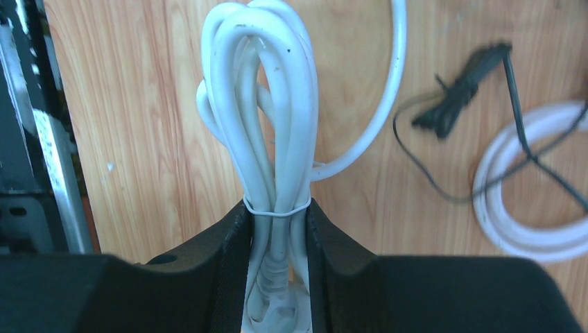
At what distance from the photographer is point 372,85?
17.5cm

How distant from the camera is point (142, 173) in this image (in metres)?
0.19

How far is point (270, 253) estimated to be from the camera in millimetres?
129

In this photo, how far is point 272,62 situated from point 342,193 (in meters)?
0.11

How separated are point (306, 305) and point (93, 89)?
0.568 feet

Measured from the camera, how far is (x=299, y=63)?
9.6 centimetres

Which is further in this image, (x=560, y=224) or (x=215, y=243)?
(x=560, y=224)

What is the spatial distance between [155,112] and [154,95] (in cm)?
1.0

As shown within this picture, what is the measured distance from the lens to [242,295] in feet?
0.34

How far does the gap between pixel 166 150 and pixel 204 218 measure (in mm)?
50

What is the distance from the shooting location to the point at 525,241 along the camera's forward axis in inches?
7.38

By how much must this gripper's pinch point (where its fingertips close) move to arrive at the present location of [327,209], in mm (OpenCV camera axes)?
(30, 9, 46)

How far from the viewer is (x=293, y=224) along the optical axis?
126mm

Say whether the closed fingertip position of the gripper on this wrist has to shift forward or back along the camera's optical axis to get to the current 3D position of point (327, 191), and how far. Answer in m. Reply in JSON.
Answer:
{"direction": "forward", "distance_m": 0.043}

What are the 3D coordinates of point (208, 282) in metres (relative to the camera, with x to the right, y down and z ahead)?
(-0.018, 0.025, 0.064)

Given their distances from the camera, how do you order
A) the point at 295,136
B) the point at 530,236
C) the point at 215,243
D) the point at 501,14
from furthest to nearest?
the point at 530,236
the point at 501,14
the point at 295,136
the point at 215,243

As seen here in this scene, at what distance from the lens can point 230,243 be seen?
88 mm

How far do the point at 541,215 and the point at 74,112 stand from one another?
0.998 ft

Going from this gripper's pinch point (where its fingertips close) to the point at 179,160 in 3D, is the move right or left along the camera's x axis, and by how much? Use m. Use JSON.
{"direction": "left", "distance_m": 0.064}

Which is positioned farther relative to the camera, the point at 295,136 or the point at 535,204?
the point at 535,204

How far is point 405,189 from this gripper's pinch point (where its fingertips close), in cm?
8.9

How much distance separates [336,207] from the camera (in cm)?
19.4

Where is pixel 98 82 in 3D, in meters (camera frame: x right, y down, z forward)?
(-0.116, -0.049, 0.177)

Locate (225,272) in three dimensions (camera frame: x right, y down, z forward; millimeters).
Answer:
(-17, 29, 79)

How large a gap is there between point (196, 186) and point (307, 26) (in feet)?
0.39

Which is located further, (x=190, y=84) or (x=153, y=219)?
(x=153, y=219)

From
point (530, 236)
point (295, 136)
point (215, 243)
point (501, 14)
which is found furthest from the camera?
point (530, 236)
